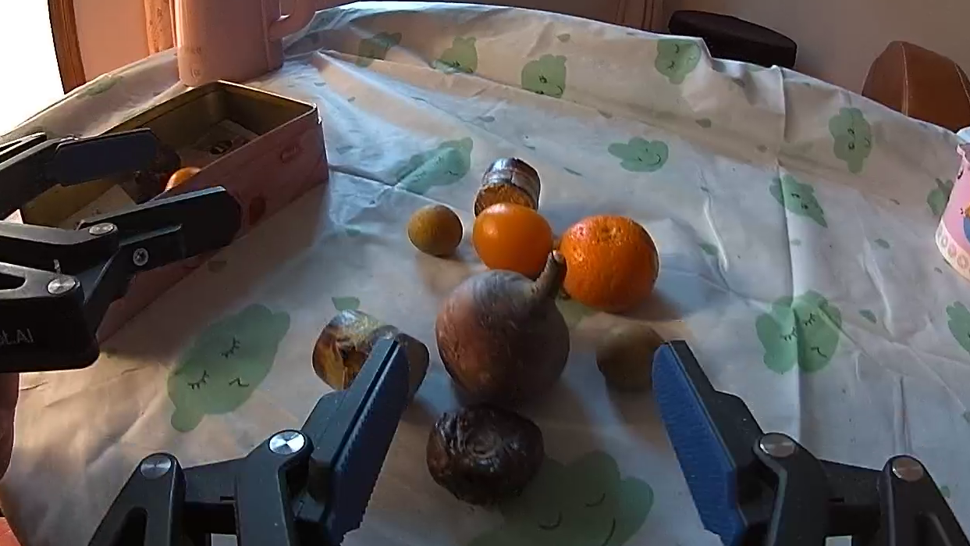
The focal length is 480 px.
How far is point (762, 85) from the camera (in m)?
0.384
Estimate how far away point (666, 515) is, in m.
0.135
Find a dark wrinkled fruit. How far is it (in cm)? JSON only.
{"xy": [485, 455], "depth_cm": 13.2}
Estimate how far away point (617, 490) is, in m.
0.144
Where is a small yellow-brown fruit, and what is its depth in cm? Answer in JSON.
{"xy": [435, 230], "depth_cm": 23.3}
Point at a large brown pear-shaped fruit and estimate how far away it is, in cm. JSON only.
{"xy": [504, 337], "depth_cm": 15.1}
